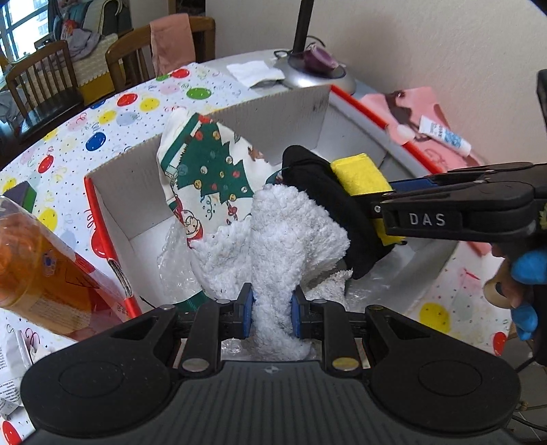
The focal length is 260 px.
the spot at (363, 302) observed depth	23.3 cm
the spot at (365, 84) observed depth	55.0 cm
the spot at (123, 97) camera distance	39.5 cm
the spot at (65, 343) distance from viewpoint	18.1 cm
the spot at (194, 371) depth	5.7 cm
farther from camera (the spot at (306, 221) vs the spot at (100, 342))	the spot at (306, 221)
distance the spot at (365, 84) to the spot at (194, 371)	69.0 cm
